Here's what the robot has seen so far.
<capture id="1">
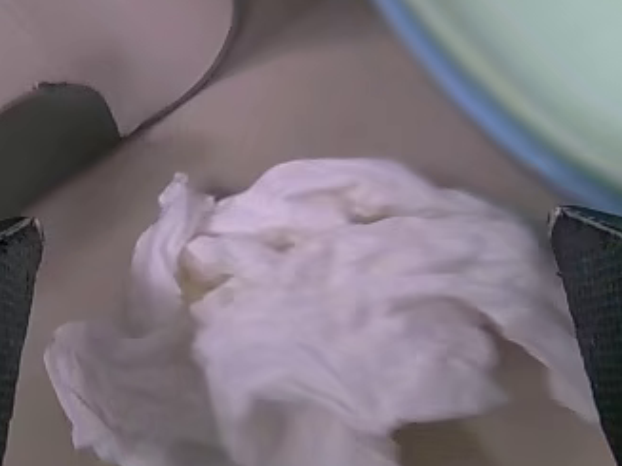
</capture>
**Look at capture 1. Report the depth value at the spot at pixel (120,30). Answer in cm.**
13.9 cm

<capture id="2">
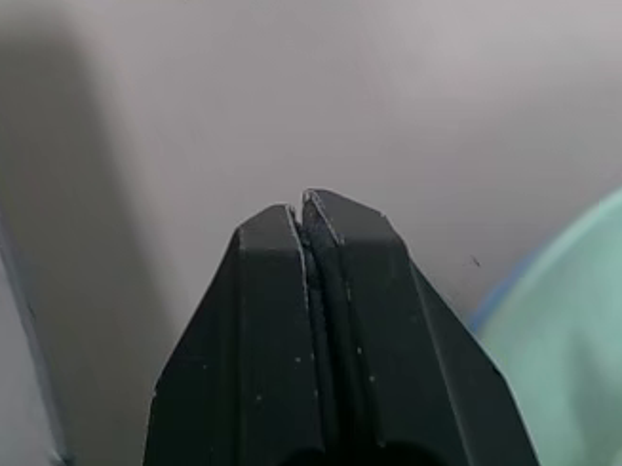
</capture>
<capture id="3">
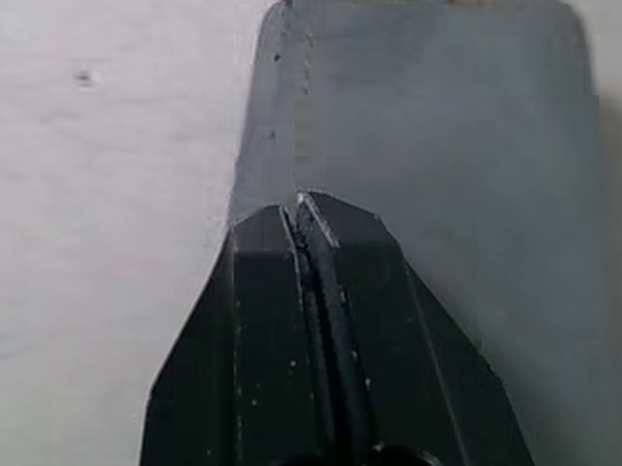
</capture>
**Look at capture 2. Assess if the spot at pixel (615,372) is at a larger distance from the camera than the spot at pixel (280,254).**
Yep

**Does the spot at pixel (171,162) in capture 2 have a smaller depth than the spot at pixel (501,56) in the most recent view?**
Nope

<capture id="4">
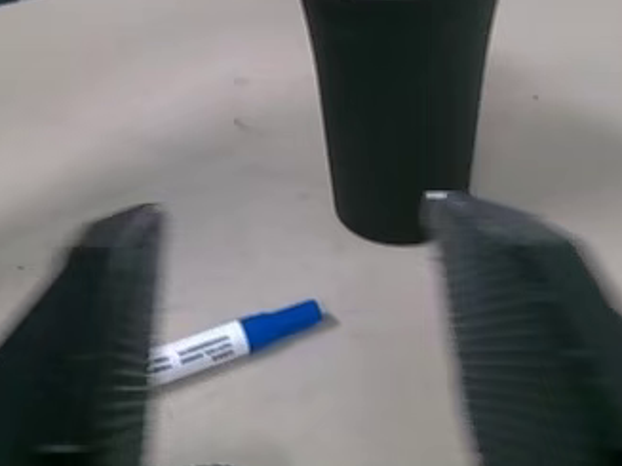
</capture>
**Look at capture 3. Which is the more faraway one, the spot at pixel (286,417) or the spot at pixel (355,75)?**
The spot at pixel (355,75)

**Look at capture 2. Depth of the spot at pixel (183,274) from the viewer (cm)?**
13.4 cm

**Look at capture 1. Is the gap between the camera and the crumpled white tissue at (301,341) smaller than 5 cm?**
Nope

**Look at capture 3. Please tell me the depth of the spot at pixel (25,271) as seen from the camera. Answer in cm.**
13.1 cm

